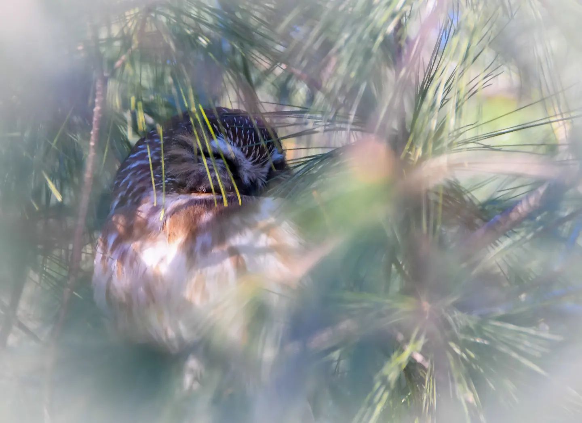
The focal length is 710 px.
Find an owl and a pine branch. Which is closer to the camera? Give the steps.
Owl: at (195, 231), depth ≈ 35.2 cm
Pine branch: at (79, 229), depth ≈ 29.5 cm
Depths: 29.5 < 35.2
Closer: pine branch
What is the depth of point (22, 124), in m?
0.290
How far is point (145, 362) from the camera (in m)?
0.278
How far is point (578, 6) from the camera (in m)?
0.231
